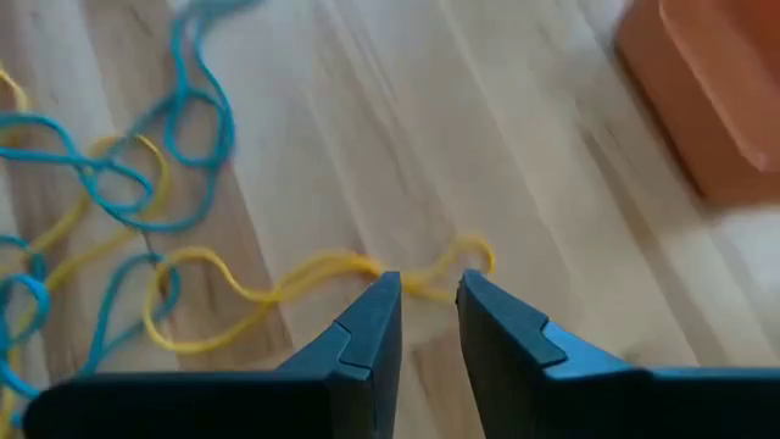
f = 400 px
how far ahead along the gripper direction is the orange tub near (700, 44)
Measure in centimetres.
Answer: 16.9 centimetres
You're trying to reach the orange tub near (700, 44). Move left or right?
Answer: right
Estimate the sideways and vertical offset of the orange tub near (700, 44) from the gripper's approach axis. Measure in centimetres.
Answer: right by 17.6 centimetres, up by 7.2 centimetres
